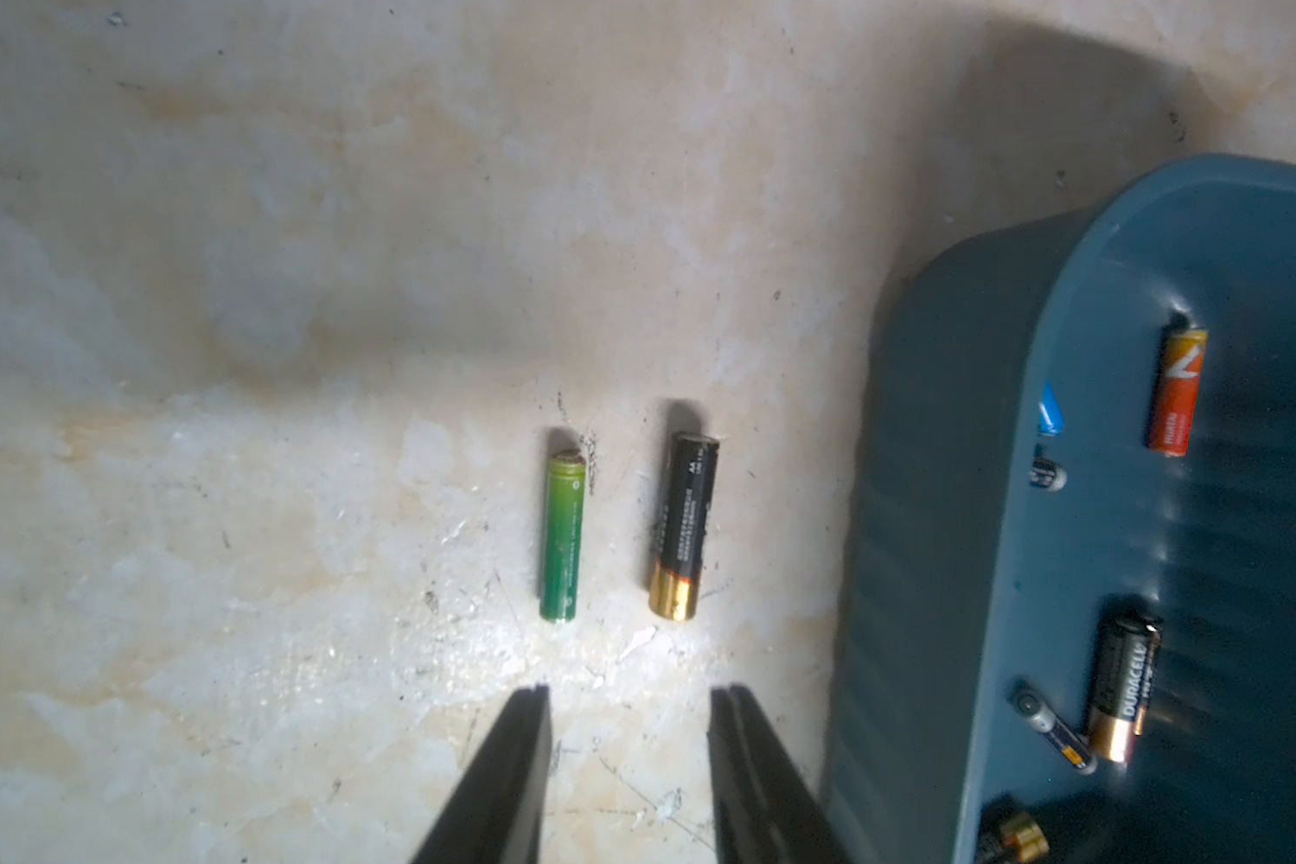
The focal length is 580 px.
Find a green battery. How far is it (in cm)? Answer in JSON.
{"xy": [565, 483], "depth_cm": 15.4}
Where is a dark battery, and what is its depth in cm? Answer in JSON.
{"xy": [692, 468], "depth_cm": 15.9}
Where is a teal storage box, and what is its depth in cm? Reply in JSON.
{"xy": [1280, 540], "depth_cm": 19.8}
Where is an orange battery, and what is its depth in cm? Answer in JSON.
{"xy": [1187, 342], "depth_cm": 20.5}
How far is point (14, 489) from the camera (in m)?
0.131
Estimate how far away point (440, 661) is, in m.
0.161
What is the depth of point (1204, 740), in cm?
21.1
